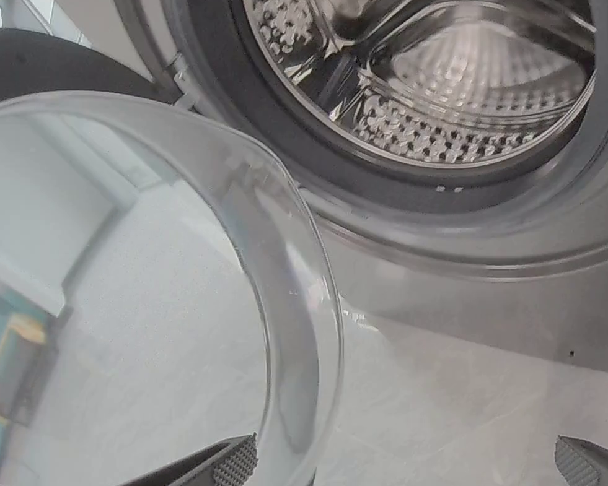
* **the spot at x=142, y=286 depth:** 1539 mm
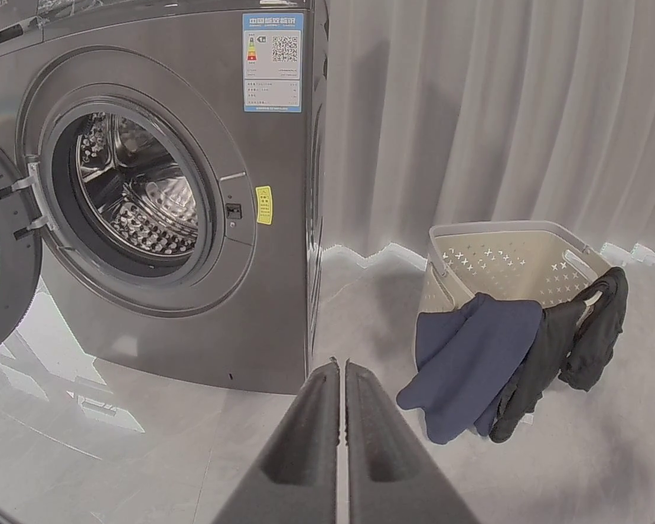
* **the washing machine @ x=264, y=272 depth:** 458 mm
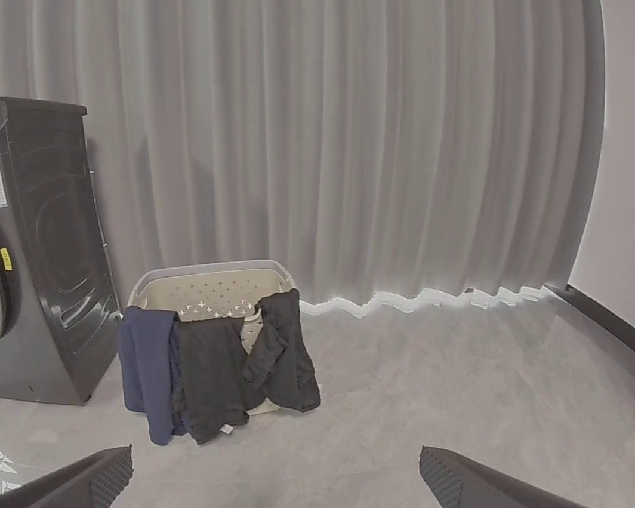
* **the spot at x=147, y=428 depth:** 655 mm
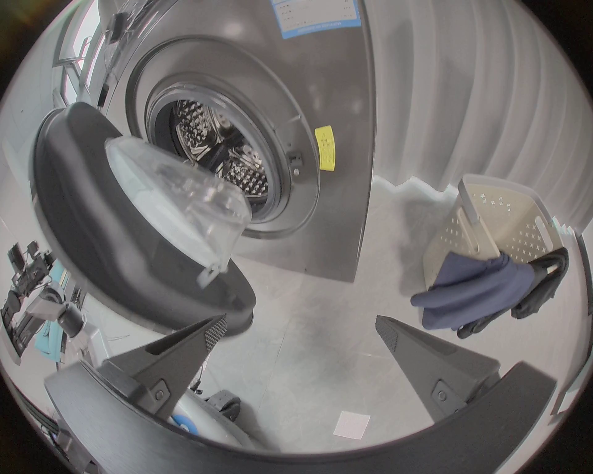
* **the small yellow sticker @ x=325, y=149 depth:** 175 mm
